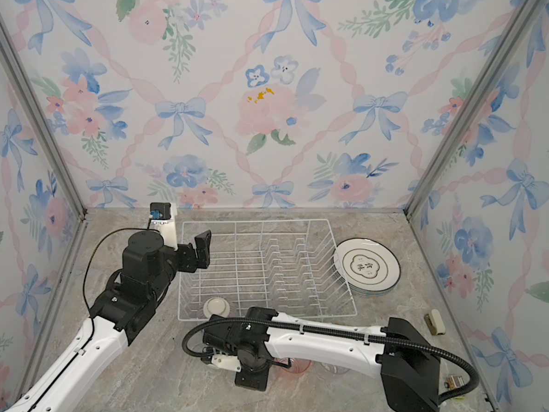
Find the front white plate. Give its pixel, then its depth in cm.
(366, 264), 104.8 cm
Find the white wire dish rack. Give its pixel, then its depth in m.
(288, 268), 1.081 m
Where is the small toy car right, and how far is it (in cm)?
(453, 383), 82.7 cm
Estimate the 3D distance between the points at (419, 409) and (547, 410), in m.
0.51
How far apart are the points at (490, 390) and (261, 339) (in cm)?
74.5
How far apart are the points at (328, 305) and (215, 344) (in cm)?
45.3
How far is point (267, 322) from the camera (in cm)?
57.7
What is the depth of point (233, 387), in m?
0.85
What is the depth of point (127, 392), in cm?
84.1
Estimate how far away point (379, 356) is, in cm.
46.7
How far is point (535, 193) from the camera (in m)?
0.77
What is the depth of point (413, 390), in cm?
44.7
